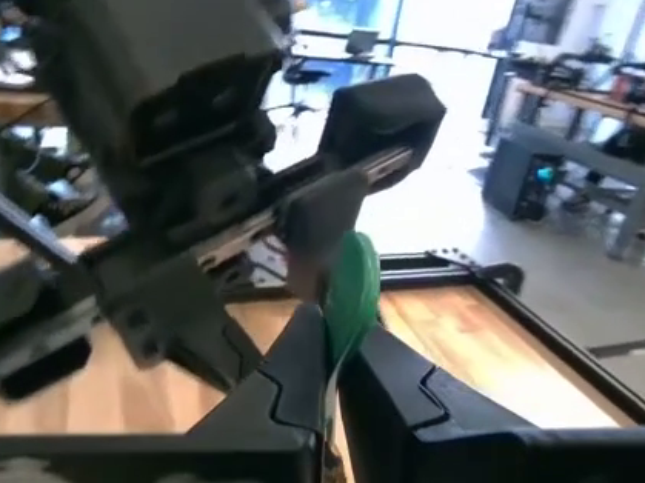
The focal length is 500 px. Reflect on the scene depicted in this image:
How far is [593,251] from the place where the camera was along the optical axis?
321.8 centimetres

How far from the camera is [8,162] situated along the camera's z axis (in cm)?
139.8

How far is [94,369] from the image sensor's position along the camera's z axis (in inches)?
18.09

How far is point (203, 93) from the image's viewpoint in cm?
14.1

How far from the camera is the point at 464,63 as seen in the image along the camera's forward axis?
4895 mm

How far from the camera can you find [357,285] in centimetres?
9.0

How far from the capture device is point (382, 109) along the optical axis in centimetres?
18.3

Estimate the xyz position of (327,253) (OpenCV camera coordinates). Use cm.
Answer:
(0.1, 0.4, 17.6)

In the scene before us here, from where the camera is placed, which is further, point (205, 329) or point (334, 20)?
point (334, 20)

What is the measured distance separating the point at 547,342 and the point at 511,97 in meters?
3.741

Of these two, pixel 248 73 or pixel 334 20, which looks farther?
pixel 334 20

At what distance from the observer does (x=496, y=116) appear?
4.579m

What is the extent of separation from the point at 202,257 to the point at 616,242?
3.532 meters

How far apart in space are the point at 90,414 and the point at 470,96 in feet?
16.781

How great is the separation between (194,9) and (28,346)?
10.7cm

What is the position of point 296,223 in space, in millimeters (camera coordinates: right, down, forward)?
(-9, -6, 173)

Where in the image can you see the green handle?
(350, 288)

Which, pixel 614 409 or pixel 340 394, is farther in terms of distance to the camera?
pixel 614 409
